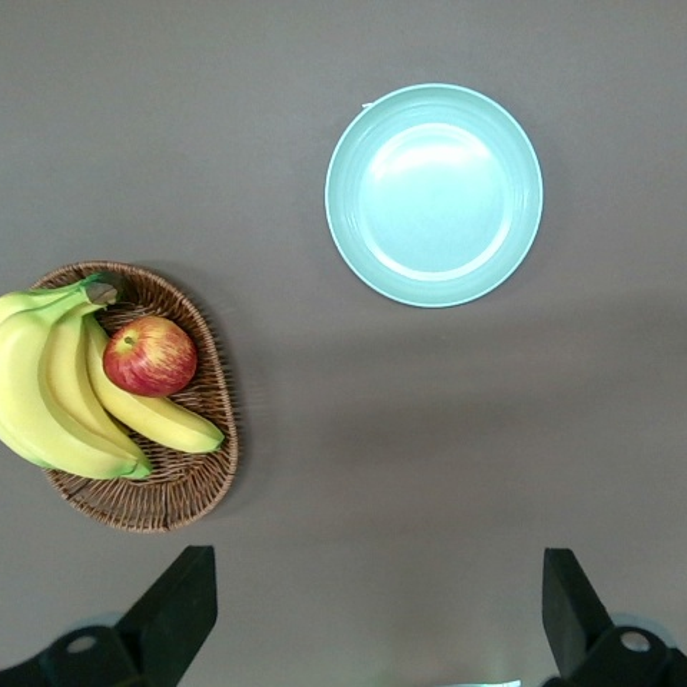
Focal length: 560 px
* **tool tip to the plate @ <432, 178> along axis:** 37.1 centimetres.
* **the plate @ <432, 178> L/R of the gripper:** Right.
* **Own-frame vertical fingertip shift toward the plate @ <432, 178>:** Up.
